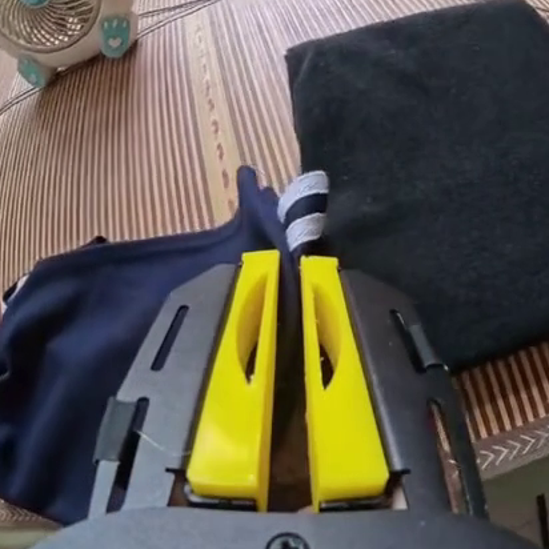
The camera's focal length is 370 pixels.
Query: Where along the depth axis is the surface at (x=448, y=355), counting from the camera?
Result: 25.5 cm
Query: Where along the depth axis is the surface at (x=532, y=160), counting from the camera?
Result: 27.8 cm
Query: Where along the depth axis is the surface at (x=509, y=44), counting from the camera?
Result: 30.1 cm
Query: Where along the depth axis is the surface at (x=436, y=27), counting from the camera?
Result: 33.0 cm
Query: Where along the depth axis is the surface at (x=107, y=48), counting from the camera?
Result: 52.4 cm
